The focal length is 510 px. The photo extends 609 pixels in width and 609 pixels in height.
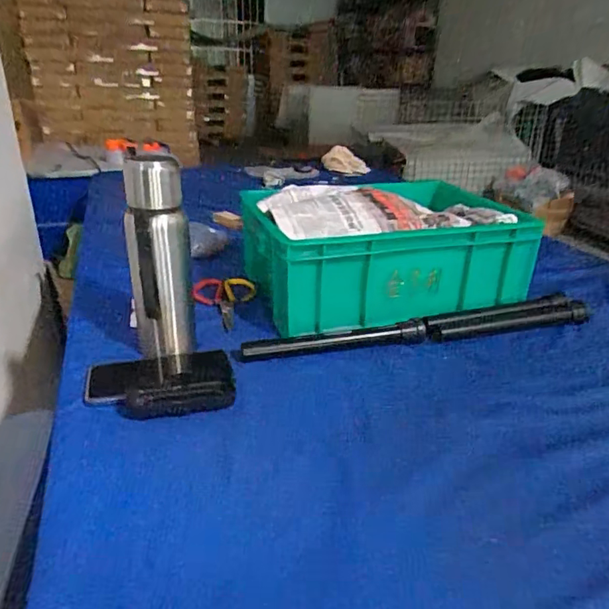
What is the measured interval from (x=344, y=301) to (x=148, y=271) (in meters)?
0.258

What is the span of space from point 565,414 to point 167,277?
48.0cm

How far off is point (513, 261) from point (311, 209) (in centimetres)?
30.5

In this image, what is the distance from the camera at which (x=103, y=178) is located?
1.569 meters

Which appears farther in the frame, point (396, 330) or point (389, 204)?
point (389, 204)

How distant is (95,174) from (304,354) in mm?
1258

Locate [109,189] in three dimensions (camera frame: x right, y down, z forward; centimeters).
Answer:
(-59.1, -35.0, 154.3)

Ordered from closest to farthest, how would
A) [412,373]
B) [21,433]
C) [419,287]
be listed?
[21,433]
[412,373]
[419,287]

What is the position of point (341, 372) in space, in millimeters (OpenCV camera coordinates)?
(46, 84, 629)

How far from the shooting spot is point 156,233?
57.2cm

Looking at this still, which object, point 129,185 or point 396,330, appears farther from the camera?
point 396,330

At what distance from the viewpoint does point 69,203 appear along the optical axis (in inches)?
61.61

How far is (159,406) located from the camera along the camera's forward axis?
545mm

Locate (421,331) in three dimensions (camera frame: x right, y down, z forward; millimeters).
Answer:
(157, 36, 679)

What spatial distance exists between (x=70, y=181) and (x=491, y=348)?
4.698 ft

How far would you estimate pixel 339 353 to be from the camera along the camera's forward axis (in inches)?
25.51

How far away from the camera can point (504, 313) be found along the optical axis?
0.728 metres

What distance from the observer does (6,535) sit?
0.502 meters

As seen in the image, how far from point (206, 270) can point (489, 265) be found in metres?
0.496

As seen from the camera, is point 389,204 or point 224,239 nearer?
point 389,204

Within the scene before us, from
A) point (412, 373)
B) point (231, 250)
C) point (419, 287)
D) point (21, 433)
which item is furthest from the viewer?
point (231, 250)

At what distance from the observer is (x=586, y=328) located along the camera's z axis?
70.4 cm

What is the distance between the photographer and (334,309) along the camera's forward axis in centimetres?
69.1
